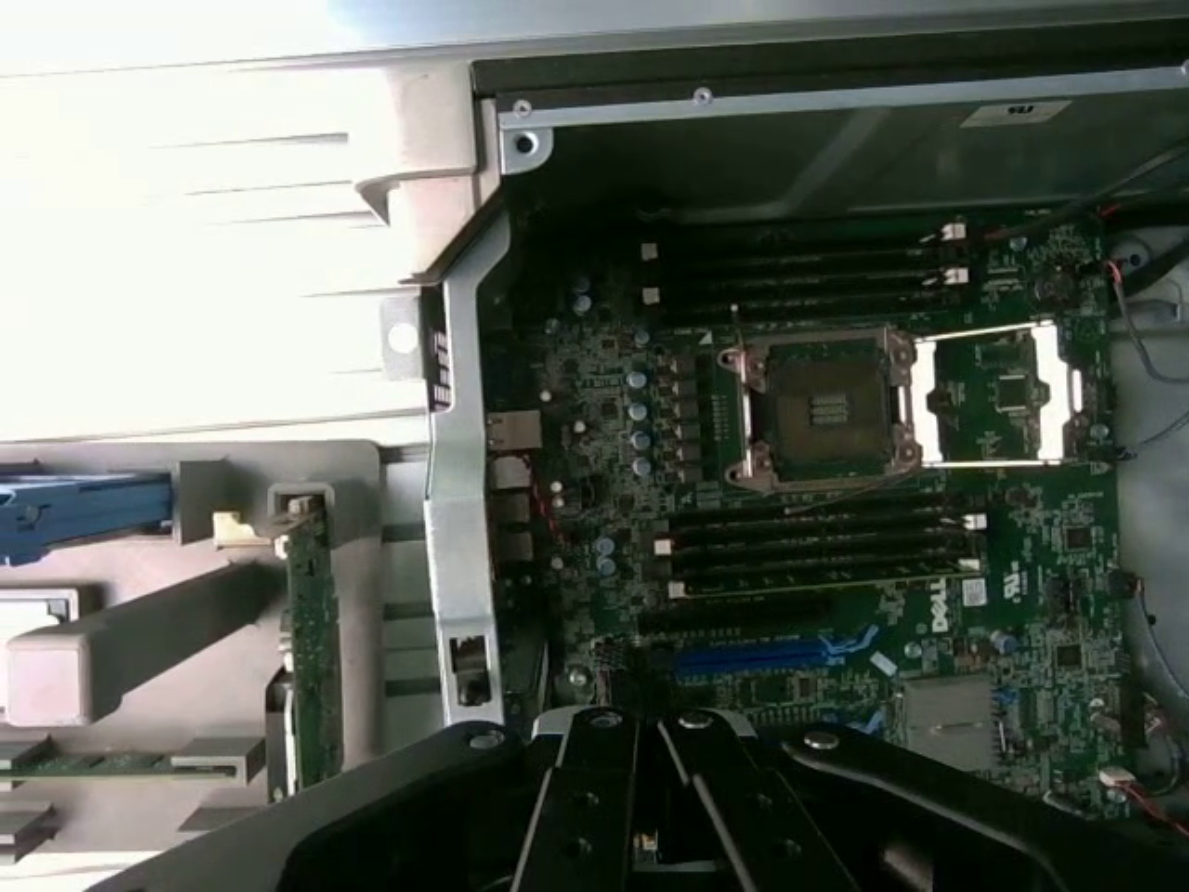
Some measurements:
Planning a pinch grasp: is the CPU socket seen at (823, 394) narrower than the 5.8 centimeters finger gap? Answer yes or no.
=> no
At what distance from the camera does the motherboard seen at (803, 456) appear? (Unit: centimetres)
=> I'd estimate 35.0 centimeters.
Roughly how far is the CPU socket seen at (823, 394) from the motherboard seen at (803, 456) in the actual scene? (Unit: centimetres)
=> It's about 3.1 centimeters.
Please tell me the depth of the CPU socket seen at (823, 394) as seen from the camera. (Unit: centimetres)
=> Looks like 35.0 centimeters.
